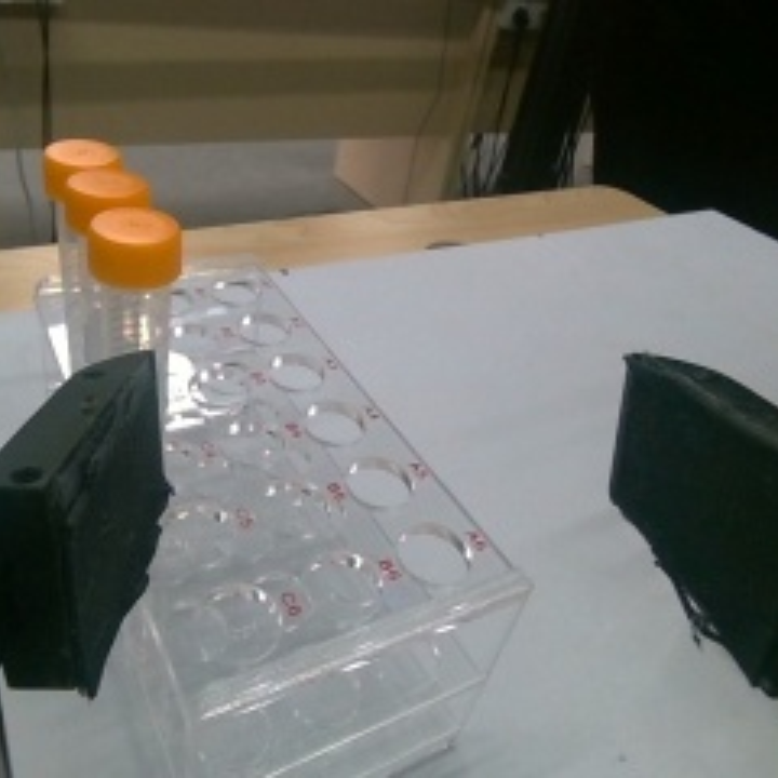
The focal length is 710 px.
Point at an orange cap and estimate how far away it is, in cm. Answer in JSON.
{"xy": [134, 235], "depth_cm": 15.5}
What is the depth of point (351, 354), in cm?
34.4
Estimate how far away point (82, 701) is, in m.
0.194
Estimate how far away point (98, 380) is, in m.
0.092
